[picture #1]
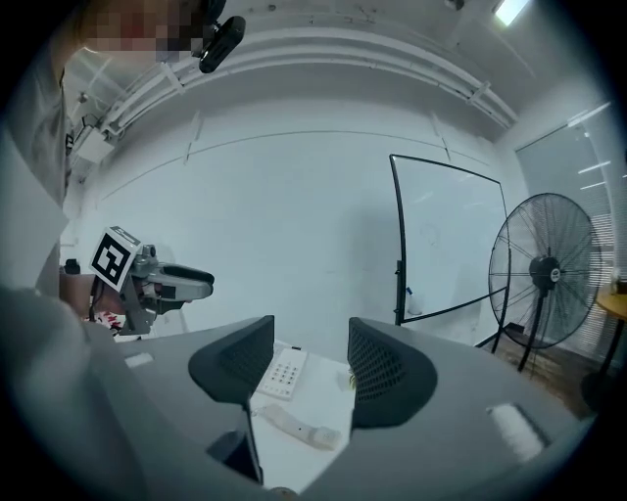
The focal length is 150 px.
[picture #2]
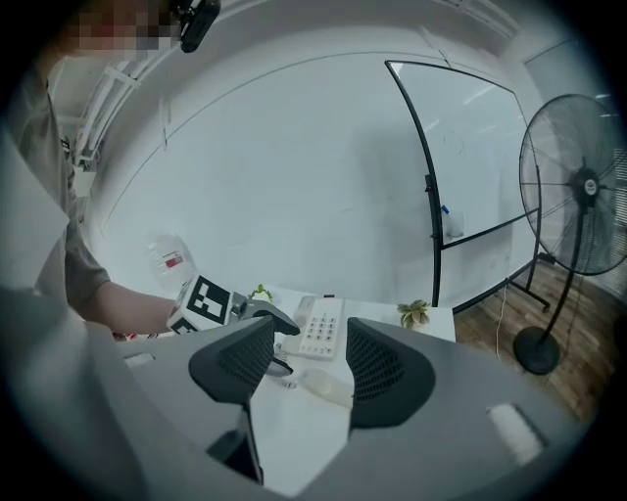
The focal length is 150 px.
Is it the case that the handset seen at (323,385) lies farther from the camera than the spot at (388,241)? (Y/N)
N.
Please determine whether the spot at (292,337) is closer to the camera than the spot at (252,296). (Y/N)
Y.
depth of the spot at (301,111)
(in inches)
27
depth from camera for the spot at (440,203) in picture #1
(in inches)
25
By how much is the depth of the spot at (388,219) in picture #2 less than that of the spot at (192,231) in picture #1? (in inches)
7
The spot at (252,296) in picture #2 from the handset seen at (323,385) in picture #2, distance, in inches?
19
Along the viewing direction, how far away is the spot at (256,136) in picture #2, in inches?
29
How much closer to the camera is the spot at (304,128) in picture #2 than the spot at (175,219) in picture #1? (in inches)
11
